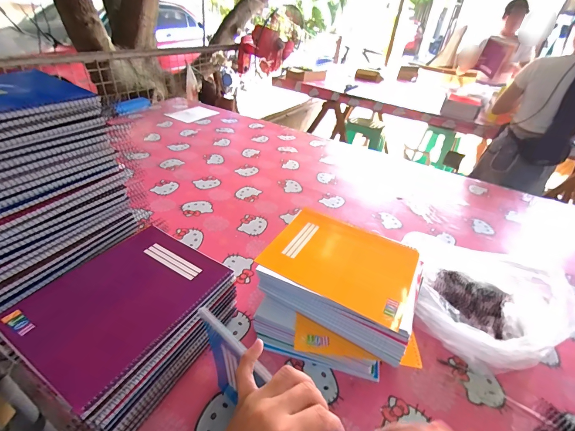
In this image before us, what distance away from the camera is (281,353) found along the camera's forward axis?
0.50 metres

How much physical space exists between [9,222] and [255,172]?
2.267 ft

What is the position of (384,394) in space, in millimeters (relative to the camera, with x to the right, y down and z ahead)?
(152, 281, 461)

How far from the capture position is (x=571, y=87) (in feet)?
4.30

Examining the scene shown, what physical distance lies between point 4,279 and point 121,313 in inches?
9.76

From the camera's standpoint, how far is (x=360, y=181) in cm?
103.1

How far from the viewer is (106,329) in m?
0.61

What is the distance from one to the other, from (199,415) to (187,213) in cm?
48.9

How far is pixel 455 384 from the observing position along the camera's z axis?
0.48 meters

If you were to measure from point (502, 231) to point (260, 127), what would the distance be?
1.03 metres

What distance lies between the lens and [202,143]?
3.810 feet

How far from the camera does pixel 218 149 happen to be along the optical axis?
3.749 ft

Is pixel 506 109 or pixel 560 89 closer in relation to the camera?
pixel 560 89

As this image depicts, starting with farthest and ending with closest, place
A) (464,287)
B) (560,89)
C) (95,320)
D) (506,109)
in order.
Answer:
1. (506,109)
2. (560,89)
3. (464,287)
4. (95,320)

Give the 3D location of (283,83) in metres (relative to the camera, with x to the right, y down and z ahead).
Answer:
(-0.029, -1.048, 2.341)

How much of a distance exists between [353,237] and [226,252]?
295 mm

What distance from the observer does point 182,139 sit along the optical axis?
118.4 centimetres

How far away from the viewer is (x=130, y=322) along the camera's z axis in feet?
2.13

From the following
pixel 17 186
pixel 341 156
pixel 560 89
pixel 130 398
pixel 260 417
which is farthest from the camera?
pixel 560 89

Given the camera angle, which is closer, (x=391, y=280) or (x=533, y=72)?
(x=391, y=280)

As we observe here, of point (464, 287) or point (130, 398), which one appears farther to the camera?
point (464, 287)

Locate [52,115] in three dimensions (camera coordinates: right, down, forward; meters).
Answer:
(-0.329, -0.140, 0.412)

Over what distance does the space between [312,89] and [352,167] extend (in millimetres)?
1433
